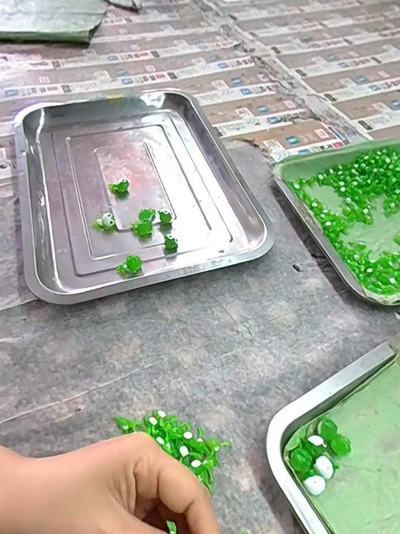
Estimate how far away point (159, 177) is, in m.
0.439
